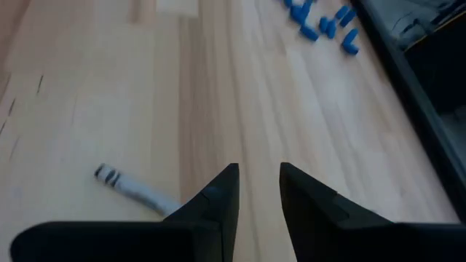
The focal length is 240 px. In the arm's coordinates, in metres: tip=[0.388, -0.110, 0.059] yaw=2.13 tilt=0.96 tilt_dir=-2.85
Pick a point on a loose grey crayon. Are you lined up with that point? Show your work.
Loose grey crayon: pixel (135, 187)
Spot straight below the gripper: (217, 204)
Offset right in the picture ≈ -0.053 m
Offset up in the picture ≈ 0.005 m
Picture right, in the arm's axes = (cos(yaw), sin(yaw)) = (cos(2.13), sin(2.13)) = (-0.531, 0.848)
Picture up, in the arm's axes = (-sin(yaw), cos(yaw)) = (-0.848, -0.531)
Move = offset right × picture right + offset up × picture up = -0.053 × (-0.531, 0.848) + 0.005 × (-0.848, -0.531) = (0.024, -0.048) m
Target = tip + move = (0.388, -0.110) + (0.024, -0.048) = (0.412, -0.158) m
Length of the move = √(0.024² + (-0.048)²) = 0.054 m
Lined up (within 0.02 m)? 0.054 ≥ 0.02, so no
